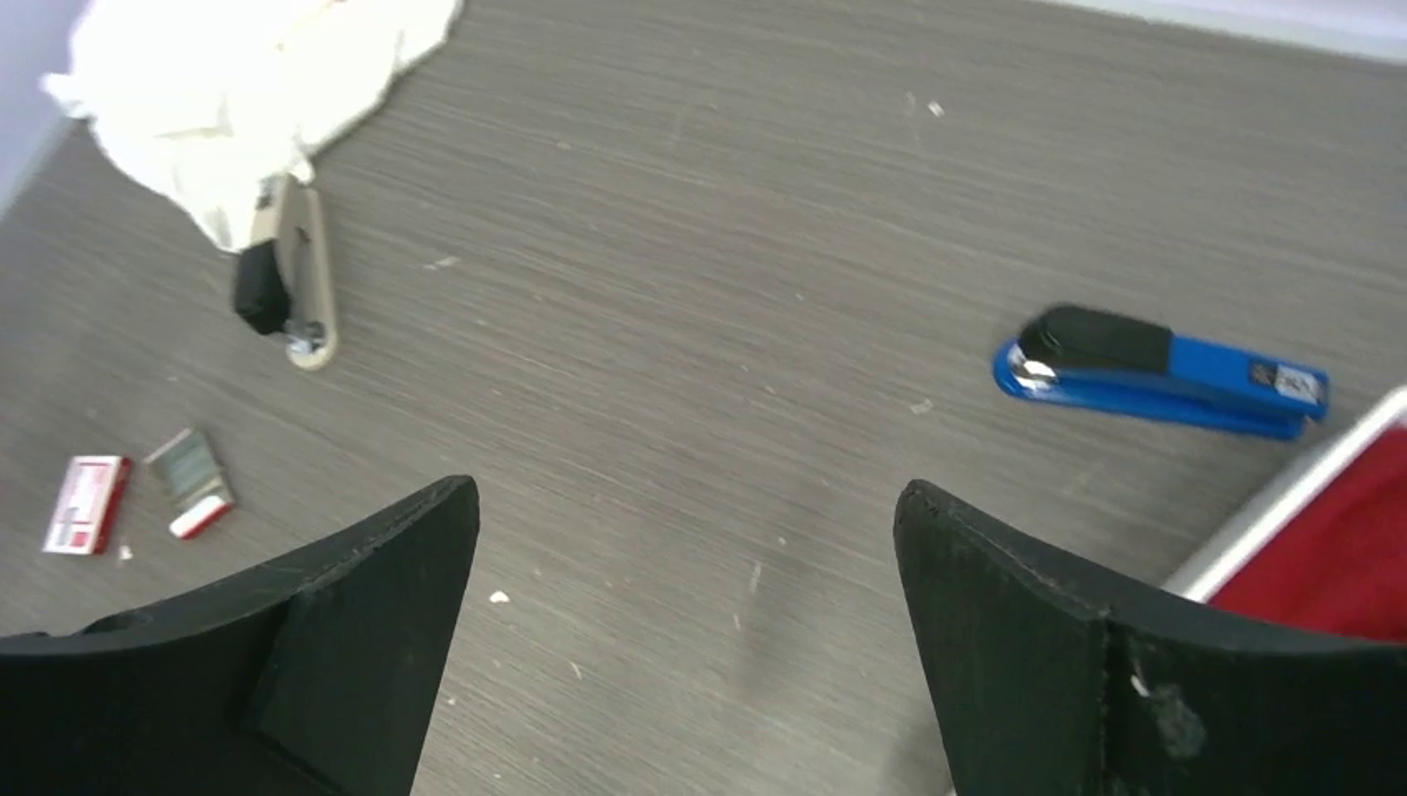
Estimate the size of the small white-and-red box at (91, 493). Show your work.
Actual size ≈ 6.8 cm
Edge pixels: (72, 554), (103, 456)
Size in the image = √((103 − 72)² + (554 − 456)²) = 103 px
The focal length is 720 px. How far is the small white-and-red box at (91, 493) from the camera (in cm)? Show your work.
Distance = focal length × actual size ÷ size in the image = 720 × 6.8 ÷ 103 = 47.5 cm
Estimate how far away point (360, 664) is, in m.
0.099
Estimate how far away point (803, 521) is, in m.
0.406
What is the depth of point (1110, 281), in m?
0.416
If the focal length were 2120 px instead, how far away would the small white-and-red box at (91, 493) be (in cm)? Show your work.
Distance = focal length × actual size ÷ size in the image = 2120 × 6.8 ÷ 103 = 140.0 cm
